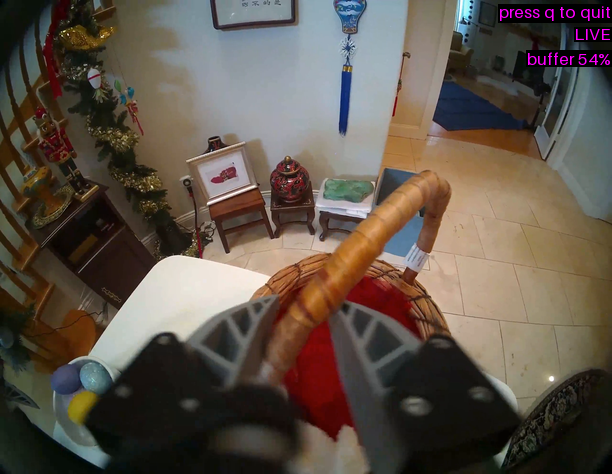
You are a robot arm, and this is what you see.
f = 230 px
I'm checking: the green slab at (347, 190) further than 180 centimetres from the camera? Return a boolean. False
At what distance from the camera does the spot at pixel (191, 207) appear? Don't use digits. One hundred forty-four centimetres.
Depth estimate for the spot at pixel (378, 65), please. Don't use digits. Ninety-five centimetres.
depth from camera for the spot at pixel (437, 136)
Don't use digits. Two hundred thirty-nine centimetres.
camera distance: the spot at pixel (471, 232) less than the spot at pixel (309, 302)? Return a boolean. False
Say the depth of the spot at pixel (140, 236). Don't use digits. One hundred twenty centimetres.
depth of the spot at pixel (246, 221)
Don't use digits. One hundred forty-five centimetres.
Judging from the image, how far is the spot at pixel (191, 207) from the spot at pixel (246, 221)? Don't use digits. Thirty-six centimetres.
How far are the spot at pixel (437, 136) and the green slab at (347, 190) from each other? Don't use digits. One hundred eighty-seven centimetres.
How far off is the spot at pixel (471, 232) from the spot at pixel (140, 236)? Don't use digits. Two hundred five centimetres.
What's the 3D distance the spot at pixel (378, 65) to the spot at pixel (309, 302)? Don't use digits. One hundred twenty-two centimetres.
